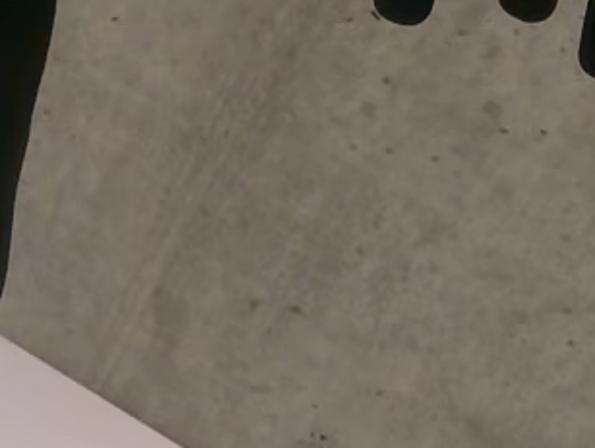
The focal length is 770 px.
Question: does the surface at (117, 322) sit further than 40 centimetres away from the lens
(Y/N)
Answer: Y.

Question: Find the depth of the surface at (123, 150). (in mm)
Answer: Approximately 728 millimetres.

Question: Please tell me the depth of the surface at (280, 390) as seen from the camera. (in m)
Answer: Approximately 0.690 metres.

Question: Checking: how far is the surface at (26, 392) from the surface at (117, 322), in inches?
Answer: Approximately 4.0 inches.

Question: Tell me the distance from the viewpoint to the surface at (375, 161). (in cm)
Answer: Approximately 66.4 centimetres.

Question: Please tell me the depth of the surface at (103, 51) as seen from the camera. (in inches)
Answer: Approximately 28.8 inches.

